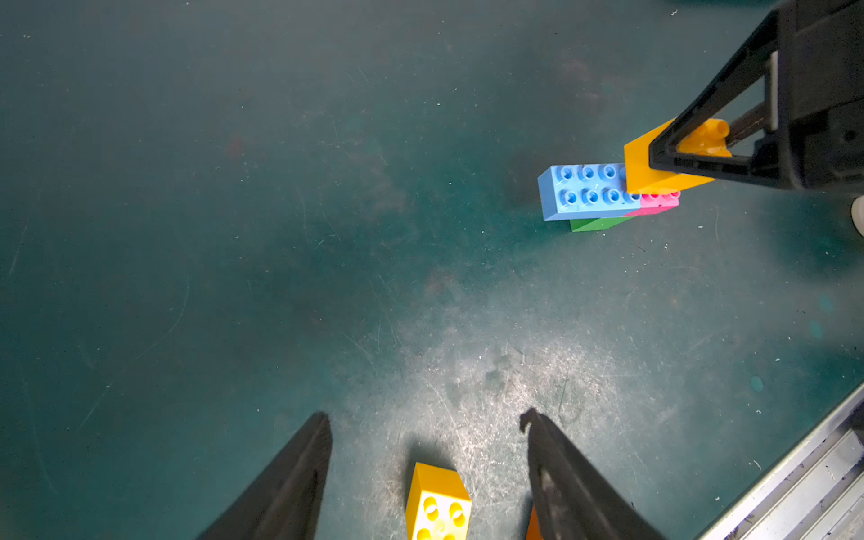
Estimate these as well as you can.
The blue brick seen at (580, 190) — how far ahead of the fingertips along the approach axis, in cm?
~13.9 cm
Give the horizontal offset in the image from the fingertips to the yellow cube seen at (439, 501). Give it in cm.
0.7 cm to the right
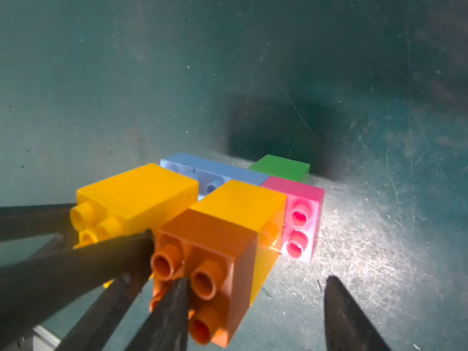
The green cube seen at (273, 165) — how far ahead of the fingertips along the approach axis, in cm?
~8.3 cm
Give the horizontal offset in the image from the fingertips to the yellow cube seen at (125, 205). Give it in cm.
4.5 cm to the left
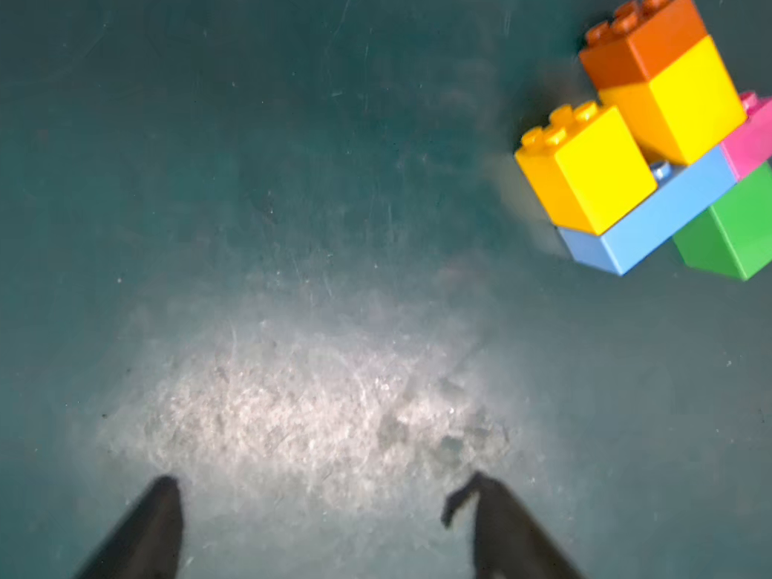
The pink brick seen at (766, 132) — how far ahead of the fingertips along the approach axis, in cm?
~13.4 cm
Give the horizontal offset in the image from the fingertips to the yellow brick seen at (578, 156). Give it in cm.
10.0 cm to the right
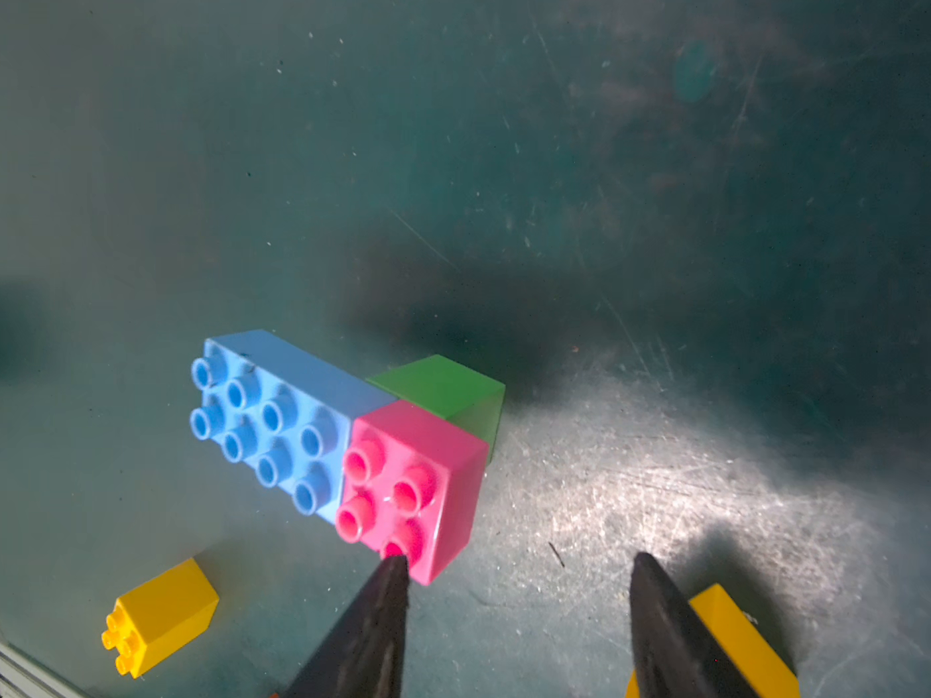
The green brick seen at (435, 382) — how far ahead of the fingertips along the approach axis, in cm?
~6.5 cm
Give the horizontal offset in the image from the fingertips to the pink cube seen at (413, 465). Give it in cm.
2.4 cm to the left
